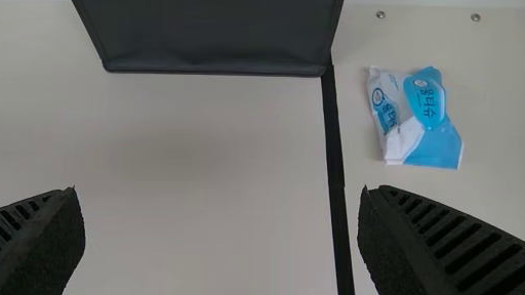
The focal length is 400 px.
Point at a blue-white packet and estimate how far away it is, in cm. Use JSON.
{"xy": [418, 134], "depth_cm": 45.0}
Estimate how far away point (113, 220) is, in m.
0.451
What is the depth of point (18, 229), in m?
0.093
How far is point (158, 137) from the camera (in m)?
0.497
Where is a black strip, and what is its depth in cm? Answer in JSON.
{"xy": [329, 106], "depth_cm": 52.1}
